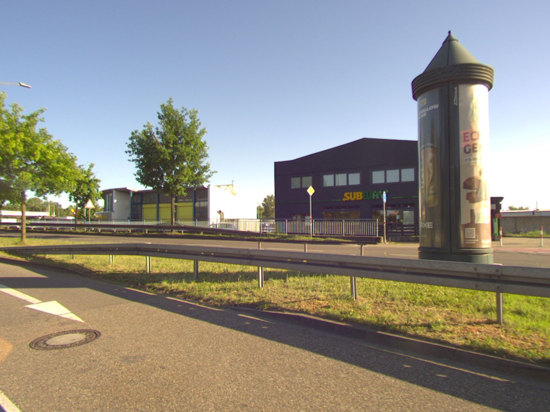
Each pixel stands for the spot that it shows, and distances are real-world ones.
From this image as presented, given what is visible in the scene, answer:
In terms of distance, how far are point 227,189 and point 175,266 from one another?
40182 millimetres

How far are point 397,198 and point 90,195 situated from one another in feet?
88.4

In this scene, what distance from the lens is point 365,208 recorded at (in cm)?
3158

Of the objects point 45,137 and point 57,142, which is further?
point 57,142

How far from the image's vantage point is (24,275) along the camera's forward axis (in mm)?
10225

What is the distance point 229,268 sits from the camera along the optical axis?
982 cm

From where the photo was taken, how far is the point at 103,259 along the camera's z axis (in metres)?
12.8

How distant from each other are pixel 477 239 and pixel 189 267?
22.5ft

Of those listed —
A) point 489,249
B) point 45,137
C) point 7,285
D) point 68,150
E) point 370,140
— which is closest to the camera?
point 489,249

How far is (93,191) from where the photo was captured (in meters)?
35.9

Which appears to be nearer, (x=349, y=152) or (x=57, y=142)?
(x=57, y=142)

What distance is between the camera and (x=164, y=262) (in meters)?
11.7

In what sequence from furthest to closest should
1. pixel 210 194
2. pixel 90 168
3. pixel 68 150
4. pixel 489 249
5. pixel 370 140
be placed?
pixel 210 194 > pixel 90 168 > pixel 370 140 > pixel 68 150 > pixel 489 249

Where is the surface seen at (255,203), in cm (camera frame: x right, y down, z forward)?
(-280, -41, 5495)

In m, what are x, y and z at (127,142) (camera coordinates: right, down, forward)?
(-10.81, -4.59, 27.71)

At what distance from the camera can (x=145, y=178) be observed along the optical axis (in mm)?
28965

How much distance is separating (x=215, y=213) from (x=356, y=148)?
21.0 m

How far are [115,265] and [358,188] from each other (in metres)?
24.2

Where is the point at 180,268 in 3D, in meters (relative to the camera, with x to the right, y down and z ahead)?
(-2.56, 1.65, 10.09)

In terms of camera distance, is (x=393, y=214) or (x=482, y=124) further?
(x=393, y=214)

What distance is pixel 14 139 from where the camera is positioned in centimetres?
1778

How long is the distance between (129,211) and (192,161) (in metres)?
25.3

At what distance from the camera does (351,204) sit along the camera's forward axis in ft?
106
